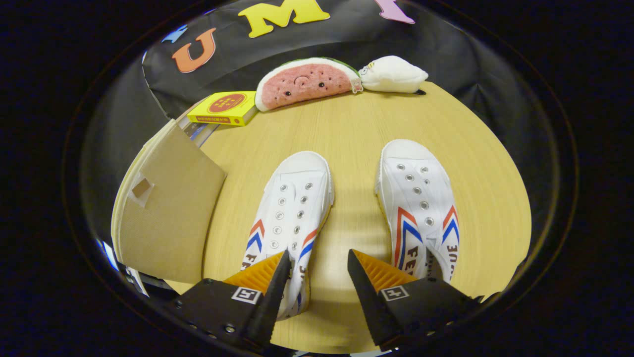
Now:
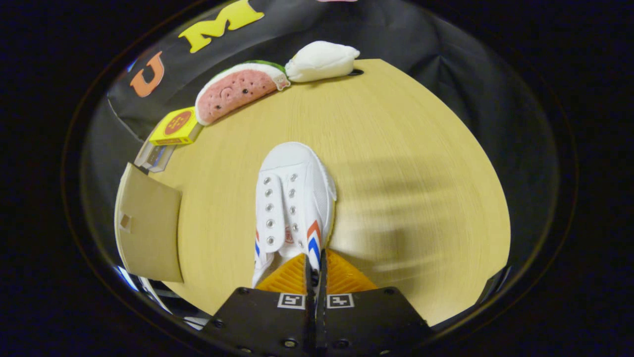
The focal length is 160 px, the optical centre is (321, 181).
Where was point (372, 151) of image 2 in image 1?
[455, 160]
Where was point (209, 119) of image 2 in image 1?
[271, 104]
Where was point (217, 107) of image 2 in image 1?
[286, 93]
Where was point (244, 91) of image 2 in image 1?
[321, 84]
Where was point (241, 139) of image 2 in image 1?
[323, 128]
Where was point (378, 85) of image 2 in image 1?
[441, 107]
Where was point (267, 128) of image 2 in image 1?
[354, 124]
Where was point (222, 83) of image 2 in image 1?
[299, 70]
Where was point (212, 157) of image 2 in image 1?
[280, 141]
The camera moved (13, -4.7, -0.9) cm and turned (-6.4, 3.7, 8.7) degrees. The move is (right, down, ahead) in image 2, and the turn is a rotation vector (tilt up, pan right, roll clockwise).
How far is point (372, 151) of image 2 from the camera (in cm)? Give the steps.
In image 1: (455, 160)
Lens distortion: too large to triangulate
Depth by eye: about 20.8 cm
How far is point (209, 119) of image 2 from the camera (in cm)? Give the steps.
In image 1: (271, 104)
Lens distortion: too large to triangulate
Depth by eye: about 34.2 cm
